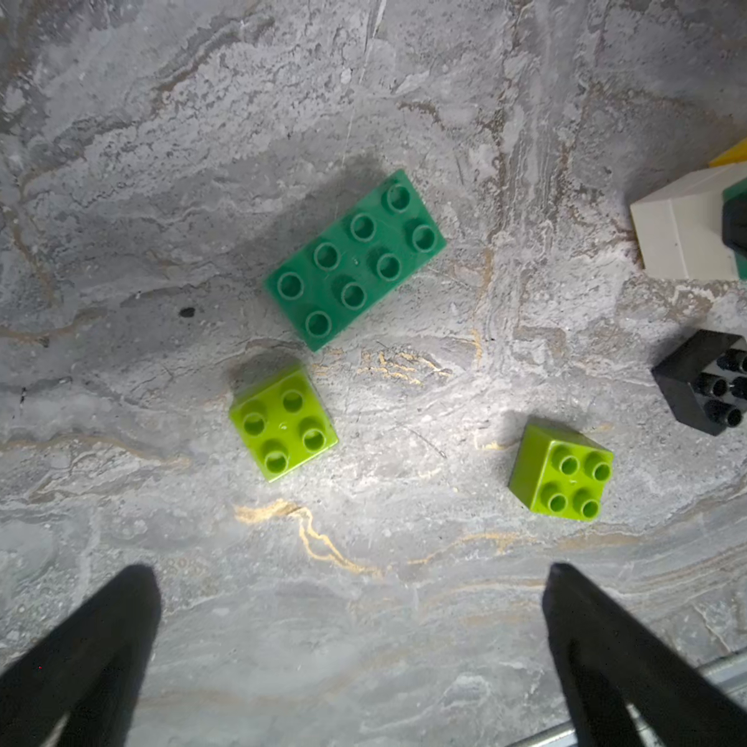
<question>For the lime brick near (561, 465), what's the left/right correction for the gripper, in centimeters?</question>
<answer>About 8.7 centimeters right.</answer>
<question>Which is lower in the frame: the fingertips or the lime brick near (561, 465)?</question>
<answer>In the frame, the fingertips appear lower than the lime brick near (561, 465).</answer>
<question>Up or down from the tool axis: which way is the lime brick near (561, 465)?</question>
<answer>Shift down.</answer>
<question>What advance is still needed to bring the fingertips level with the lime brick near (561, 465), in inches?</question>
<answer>3.0 inches more.</answer>
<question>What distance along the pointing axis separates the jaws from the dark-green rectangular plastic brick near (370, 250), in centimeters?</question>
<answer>8.6 centimeters ahead.</answer>
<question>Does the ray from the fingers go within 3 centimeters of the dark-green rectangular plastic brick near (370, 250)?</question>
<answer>No.</answer>
